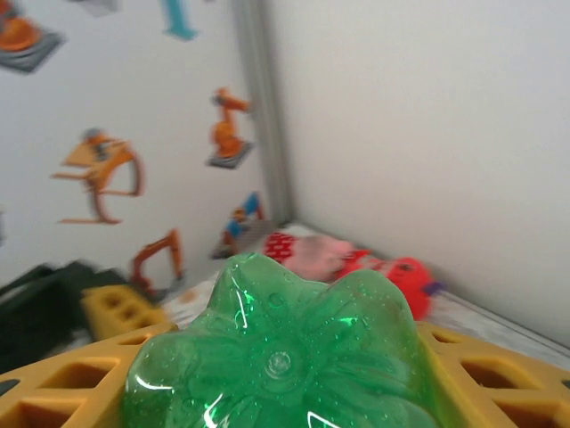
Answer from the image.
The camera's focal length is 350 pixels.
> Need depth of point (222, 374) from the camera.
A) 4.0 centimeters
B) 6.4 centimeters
B
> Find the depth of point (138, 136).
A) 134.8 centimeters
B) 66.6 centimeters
B
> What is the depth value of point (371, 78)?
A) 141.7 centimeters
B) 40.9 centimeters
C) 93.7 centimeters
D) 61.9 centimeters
D
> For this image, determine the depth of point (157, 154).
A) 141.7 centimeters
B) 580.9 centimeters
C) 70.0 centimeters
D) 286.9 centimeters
C
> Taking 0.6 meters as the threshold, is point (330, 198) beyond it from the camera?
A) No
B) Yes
B
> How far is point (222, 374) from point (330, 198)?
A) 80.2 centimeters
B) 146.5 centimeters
A
